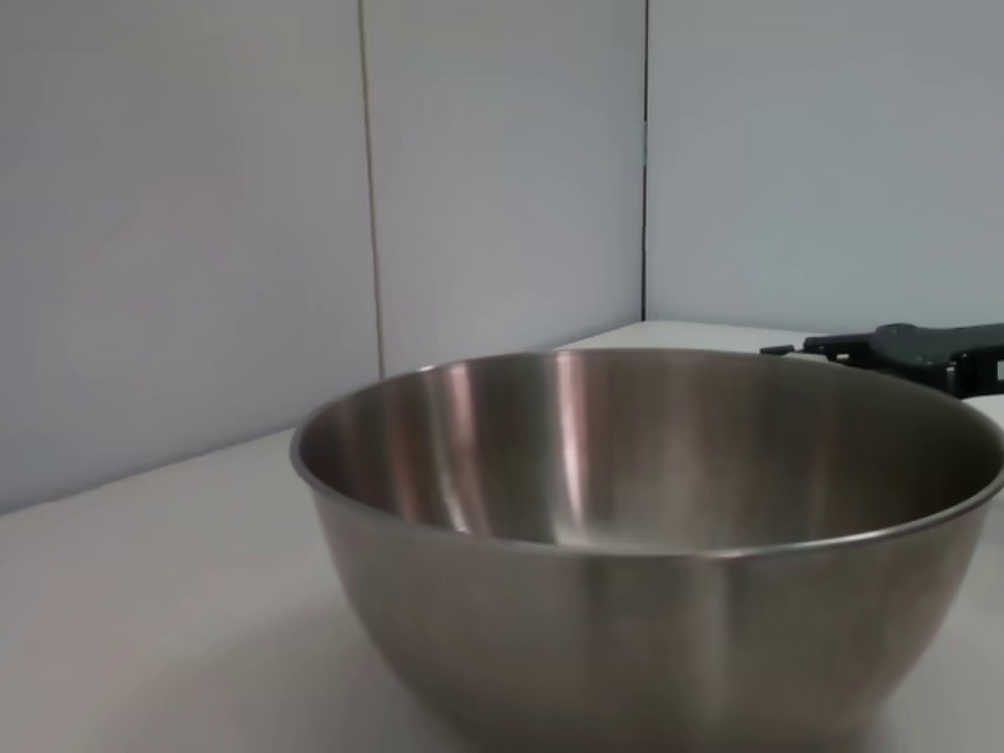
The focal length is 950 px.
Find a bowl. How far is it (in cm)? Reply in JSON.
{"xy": [651, 535], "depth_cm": 40.3}
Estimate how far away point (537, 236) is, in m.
0.835
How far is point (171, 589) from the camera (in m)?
0.409
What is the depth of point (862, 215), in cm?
84.9
